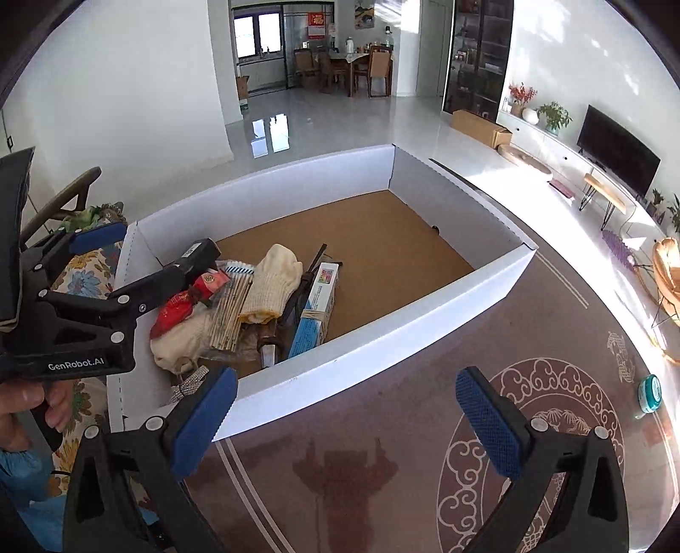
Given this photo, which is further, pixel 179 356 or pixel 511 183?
pixel 511 183

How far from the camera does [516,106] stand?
181.4cm

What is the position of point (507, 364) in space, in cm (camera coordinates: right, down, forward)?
(20.3, 9.0, 27.3)

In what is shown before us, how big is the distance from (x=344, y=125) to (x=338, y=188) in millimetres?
2396

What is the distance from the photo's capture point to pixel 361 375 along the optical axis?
25.1 centimetres

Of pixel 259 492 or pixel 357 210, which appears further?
pixel 357 210

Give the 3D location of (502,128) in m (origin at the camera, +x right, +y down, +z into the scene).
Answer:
(1.596, -1.652, 1.903)

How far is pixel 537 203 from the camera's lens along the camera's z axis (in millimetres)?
1483

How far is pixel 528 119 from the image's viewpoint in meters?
1.738

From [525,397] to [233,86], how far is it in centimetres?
369.1

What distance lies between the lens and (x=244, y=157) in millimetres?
1886

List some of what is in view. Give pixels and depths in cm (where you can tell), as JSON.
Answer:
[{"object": "patterned rug", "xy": [383, 468], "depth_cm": 21.2}, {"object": "teal round tin", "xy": [649, 394]}]

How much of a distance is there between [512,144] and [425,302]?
9.845 ft

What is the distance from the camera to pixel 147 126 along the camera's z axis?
3.854 feet

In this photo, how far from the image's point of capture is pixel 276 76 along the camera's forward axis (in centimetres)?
365.0

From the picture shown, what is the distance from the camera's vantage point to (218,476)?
19.9 centimetres

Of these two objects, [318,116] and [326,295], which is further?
[318,116]

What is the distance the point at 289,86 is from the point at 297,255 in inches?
207.84
